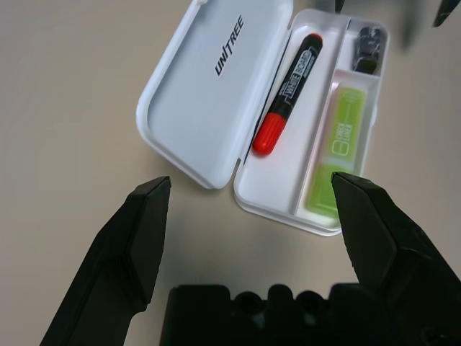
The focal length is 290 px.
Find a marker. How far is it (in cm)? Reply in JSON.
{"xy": [281, 109], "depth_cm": 22.3}
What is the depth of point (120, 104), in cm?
24.7
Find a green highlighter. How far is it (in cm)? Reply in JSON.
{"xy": [338, 151], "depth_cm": 21.1}
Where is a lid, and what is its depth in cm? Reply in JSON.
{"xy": [200, 104], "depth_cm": 18.3}
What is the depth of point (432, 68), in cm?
25.1
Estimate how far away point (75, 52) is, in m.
0.271
